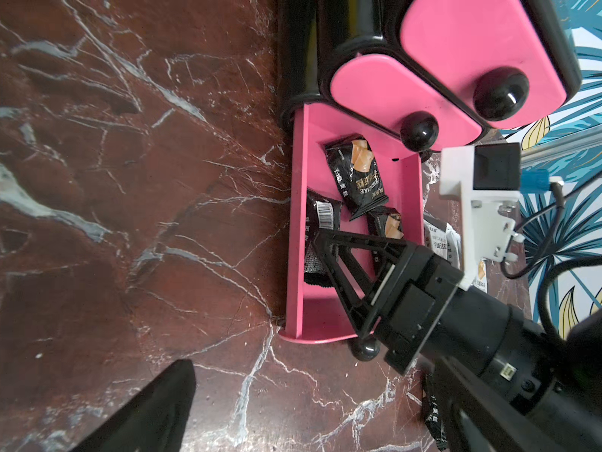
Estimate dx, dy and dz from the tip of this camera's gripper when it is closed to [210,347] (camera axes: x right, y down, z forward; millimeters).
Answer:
(-68, 30, 87)

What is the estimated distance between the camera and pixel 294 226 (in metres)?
0.20

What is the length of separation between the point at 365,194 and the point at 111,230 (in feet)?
0.67

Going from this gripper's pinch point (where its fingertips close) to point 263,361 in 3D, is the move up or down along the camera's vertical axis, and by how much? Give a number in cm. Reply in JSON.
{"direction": "down", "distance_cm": 5.0}

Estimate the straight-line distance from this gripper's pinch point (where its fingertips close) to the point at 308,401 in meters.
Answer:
0.15

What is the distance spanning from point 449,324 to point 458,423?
0.258 ft

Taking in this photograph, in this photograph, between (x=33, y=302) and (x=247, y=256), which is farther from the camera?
(x=247, y=256)

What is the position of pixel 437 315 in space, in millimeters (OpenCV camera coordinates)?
(75, 45, 134)

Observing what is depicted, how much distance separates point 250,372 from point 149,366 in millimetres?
69

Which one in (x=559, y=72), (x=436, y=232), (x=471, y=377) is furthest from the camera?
(x=436, y=232)

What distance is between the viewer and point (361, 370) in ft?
0.85

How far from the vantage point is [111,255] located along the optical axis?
15.9cm

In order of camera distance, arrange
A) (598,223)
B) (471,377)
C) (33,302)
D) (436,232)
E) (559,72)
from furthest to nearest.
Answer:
1. (598,223)
2. (436,232)
3. (559,72)
4. (33,302)
5. (471,377)

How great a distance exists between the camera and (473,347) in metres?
0.14

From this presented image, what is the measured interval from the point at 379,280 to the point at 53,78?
230mm

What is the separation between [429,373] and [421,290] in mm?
250

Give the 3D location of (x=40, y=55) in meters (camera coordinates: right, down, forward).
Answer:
(-0.152, -0.093, 0.155)

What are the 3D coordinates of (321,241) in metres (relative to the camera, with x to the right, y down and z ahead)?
(0.017, 0.011, 0.203)

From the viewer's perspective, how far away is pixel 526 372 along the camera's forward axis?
0.13 m

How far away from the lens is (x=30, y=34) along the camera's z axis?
154mm

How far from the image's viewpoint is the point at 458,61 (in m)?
0.15

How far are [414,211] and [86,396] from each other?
1.023 feet

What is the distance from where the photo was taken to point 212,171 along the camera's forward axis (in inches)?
7.96

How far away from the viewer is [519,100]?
0.15 m

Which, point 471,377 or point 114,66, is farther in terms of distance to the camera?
point 114,66

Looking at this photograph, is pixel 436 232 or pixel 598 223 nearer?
pixel 436 232

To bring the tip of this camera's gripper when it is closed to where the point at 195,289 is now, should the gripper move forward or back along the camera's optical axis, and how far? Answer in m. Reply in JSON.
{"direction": "forward", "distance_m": 0.087}
